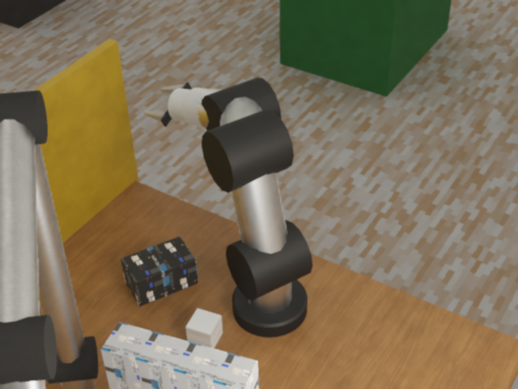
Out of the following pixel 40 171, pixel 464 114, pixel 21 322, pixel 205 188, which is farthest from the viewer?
pixel 464 114

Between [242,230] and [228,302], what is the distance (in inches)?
8.14

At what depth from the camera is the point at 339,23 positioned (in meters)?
3.244

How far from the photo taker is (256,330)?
1456 mm

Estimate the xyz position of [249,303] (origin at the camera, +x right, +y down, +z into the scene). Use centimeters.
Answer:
(-1.7, 19.4, 148.2)

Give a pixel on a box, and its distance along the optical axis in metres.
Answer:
(159, 271), 1.509 metres

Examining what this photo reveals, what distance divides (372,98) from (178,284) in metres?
1.953

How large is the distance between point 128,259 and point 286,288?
0.307 metres

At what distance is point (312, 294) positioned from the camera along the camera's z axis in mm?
1543

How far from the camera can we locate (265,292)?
1.397m

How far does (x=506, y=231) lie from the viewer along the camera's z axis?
2711 mm

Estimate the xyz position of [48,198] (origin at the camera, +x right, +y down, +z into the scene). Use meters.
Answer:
(-0.266, 0.006, 1.052)

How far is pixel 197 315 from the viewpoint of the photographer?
1449 millimetres

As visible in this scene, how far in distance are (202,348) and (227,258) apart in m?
0.383

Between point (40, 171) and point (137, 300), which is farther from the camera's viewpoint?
point (137, 300)

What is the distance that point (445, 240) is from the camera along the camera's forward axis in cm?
268.6

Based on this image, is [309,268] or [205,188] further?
[205,188]

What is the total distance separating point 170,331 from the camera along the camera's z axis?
1.483 meters
